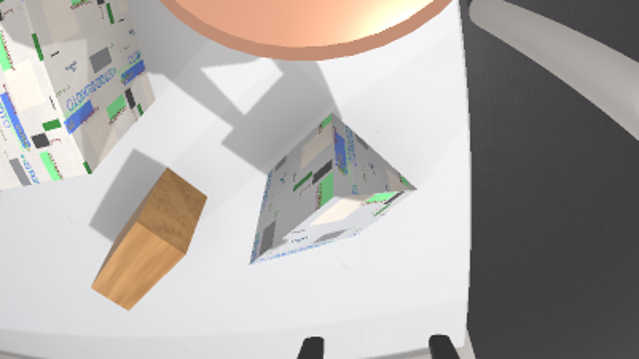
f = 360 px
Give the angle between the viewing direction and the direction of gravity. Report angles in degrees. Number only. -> 36
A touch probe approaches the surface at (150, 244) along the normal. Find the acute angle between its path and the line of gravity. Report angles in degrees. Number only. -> 0
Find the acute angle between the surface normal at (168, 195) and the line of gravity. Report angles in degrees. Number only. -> 90
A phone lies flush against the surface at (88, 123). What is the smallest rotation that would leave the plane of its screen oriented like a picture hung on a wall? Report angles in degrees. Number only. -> 0
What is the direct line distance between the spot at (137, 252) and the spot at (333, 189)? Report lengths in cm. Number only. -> 13
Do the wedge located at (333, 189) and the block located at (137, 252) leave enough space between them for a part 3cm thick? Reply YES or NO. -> YES
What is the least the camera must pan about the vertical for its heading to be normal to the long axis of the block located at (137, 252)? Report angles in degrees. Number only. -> 45
